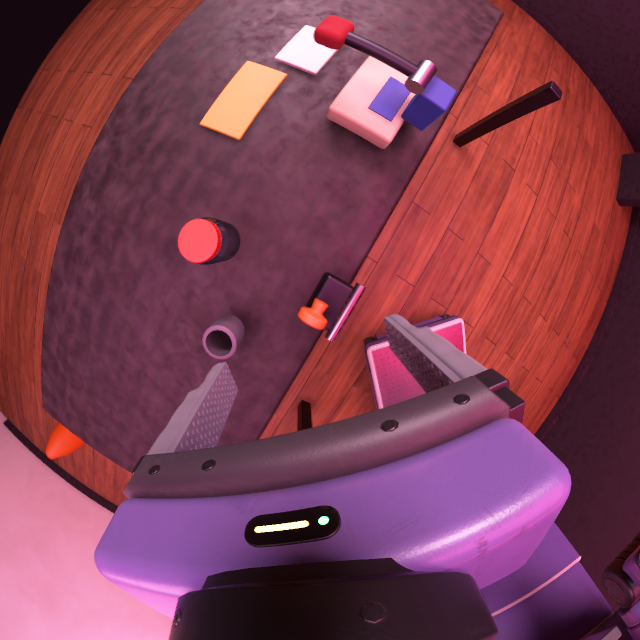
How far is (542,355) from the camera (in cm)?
155.8

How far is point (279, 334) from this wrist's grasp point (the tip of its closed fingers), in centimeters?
36.3

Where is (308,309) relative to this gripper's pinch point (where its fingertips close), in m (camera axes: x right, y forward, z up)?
(-0.010, 0.248, 0.041)

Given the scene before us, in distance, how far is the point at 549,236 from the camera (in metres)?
1.326

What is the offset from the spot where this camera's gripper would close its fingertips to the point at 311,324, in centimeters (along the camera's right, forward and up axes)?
(-0.5, 23.6, 1.8)

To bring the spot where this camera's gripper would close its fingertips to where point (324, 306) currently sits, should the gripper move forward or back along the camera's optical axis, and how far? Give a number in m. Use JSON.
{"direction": "forward", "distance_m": 0.244}

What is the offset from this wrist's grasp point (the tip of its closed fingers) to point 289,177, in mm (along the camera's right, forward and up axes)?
(-49, 278, 289)

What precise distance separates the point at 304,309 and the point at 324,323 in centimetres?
3.8

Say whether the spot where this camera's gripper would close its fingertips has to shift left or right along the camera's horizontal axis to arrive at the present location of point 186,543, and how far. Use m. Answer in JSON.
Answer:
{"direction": "left", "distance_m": 0.020}

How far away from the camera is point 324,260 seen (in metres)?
0.508

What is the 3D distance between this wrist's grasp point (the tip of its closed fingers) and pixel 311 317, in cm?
23.6

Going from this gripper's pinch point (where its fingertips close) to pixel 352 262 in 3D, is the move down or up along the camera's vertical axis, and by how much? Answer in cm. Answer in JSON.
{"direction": "up", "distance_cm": 13.4}

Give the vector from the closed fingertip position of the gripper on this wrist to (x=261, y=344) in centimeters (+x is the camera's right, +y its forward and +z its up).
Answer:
(-11.0, 35.9, -2.5)

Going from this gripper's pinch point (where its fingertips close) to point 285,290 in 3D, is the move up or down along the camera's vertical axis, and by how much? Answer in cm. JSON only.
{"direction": "up", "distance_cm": 8.1}

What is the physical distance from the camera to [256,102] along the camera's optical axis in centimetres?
40.6

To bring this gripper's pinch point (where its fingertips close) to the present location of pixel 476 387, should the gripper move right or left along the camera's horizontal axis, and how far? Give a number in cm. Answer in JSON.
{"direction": "right", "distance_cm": 5.1}

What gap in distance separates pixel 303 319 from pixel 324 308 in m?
0.038

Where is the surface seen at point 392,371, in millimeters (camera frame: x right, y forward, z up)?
(345, 1263, -245)

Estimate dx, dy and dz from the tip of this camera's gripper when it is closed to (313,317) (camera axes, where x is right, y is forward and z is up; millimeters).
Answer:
(-2, 234, 28)

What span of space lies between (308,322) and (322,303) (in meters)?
0.038
